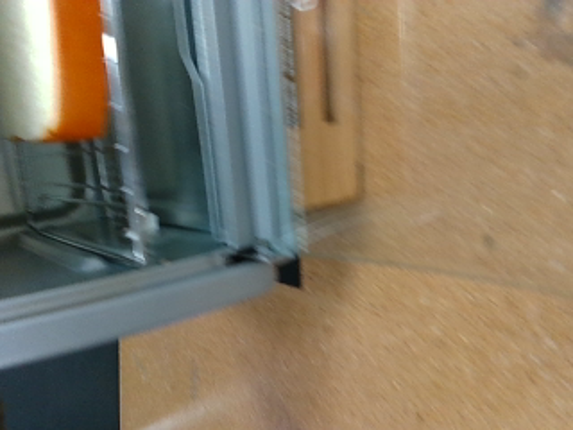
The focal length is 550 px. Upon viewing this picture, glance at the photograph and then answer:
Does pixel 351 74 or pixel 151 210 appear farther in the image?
pixel 151 210

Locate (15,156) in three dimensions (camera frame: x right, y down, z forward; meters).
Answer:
(-0.208, -0.042, 0.409)

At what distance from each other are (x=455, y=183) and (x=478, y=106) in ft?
0.12

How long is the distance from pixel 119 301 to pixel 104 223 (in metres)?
0.19

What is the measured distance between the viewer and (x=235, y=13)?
256mm

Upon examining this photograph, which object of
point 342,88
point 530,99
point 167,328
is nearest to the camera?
point 530,99

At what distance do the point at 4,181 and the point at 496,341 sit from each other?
0.35 metres

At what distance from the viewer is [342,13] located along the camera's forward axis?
293 mm

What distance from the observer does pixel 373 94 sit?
0.30m

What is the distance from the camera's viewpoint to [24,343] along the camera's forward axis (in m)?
0.22

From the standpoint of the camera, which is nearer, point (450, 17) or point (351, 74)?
point (450, 17)

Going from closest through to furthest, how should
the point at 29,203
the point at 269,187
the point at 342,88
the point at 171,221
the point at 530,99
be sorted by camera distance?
the point at 530,99 < the point at 269,187 < the point at 342,88 < the point at 171,221 < the point at 29,203

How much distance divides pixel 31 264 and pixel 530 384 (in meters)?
0.26

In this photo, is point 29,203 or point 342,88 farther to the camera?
point 29,203

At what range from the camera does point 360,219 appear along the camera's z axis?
12.59 inches

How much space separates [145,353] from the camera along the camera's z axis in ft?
2.18

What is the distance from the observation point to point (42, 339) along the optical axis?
8.79 inches

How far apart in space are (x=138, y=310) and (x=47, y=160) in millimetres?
231

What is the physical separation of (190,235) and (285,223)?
7.7 centimetres

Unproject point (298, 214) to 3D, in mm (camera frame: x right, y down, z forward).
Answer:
(1, 0, 262)

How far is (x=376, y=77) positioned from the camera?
29.2 centimetres

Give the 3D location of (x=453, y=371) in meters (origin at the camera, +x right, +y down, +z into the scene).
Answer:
(0.082, 0.082, 0.286)

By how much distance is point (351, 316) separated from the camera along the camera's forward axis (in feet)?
1.13
